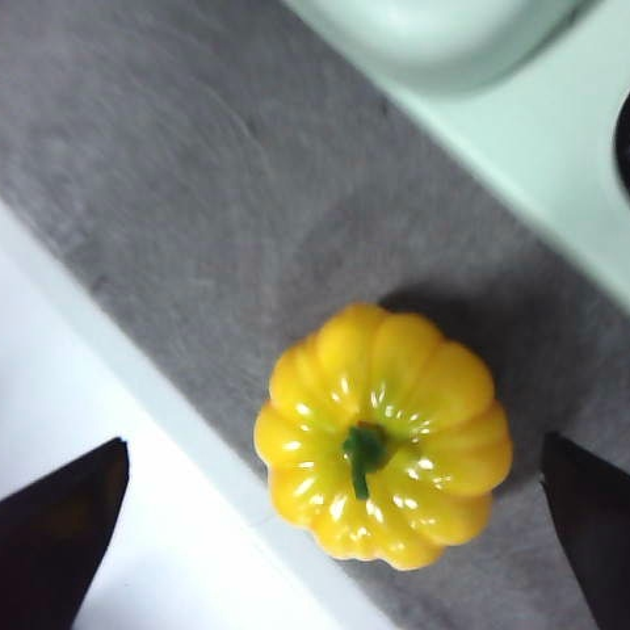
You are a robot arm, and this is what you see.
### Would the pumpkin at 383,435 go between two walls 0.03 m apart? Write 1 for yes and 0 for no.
0

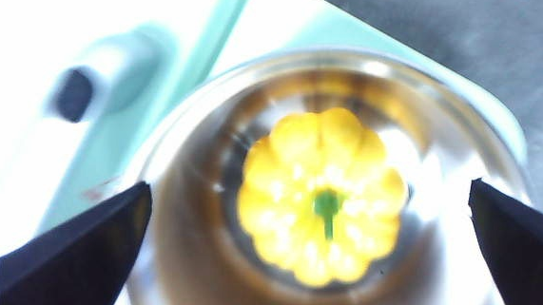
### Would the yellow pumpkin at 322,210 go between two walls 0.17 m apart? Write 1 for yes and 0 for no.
1

